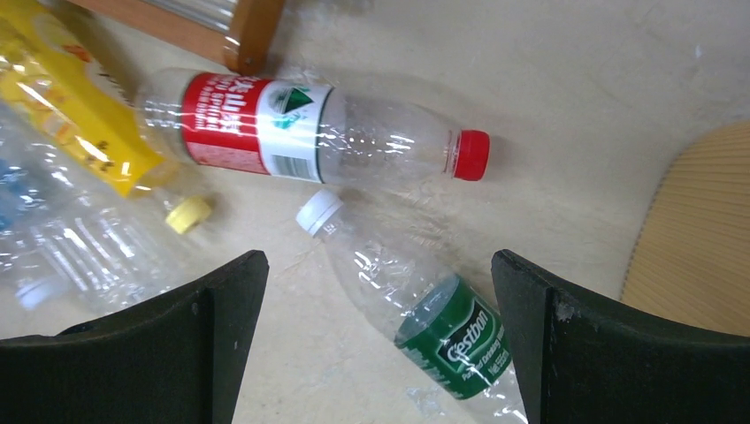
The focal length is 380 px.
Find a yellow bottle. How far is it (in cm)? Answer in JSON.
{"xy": [58, 88], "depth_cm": 24.6}
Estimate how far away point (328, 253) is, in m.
0.275
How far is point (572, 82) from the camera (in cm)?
26.0
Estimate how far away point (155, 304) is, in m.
0.092
